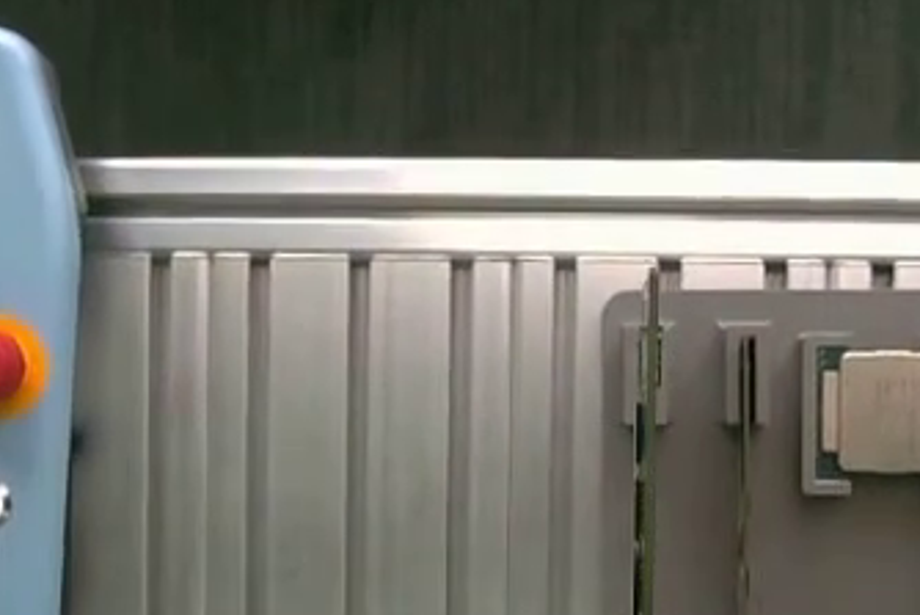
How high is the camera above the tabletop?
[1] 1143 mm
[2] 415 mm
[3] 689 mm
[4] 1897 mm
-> [2] 415 mm
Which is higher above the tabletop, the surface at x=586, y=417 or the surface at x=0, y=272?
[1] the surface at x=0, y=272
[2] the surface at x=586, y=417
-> [1] the surface at x=0, y=272
